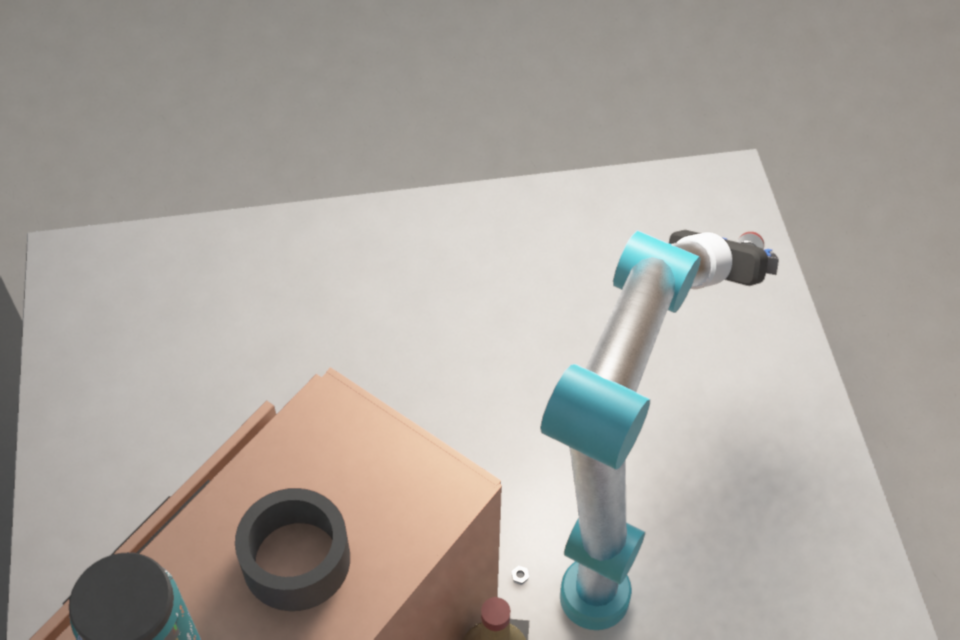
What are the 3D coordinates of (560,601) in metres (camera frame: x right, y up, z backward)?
(0.101, -0.353, -1.661)

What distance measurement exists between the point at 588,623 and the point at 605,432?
588mm

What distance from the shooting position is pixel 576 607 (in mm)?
1628

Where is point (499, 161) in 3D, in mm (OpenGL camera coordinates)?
(48, 392, -3272)

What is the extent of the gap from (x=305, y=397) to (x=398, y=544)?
190mm

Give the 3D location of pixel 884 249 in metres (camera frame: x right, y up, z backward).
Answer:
(0.953, 0.166, -3.118)

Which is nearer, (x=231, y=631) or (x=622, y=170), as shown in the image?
(x=231, y=631)

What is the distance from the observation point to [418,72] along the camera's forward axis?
135.82 inches

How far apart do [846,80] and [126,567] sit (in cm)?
280.1

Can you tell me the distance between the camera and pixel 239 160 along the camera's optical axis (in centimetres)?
327.1

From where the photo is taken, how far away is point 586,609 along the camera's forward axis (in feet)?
5.34

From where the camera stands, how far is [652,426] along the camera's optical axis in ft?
5.96

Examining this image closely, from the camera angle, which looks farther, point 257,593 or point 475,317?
point 475,317

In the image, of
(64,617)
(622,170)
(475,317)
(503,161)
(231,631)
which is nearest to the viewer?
(231,631)

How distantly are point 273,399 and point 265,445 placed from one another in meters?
0.55

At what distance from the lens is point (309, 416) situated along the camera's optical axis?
1.32 meters

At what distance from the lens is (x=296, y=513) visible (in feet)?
4.05

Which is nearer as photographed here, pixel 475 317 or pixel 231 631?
pixel 231 631

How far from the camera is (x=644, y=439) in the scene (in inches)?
71.08

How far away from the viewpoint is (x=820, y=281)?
3063mm

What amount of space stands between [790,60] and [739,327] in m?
1.77

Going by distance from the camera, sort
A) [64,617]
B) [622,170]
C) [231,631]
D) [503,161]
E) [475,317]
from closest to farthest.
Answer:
[231,631] → [64,617] → [475,317] → [622,170] → [503,161]

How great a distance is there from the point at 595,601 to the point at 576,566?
5.8 cm
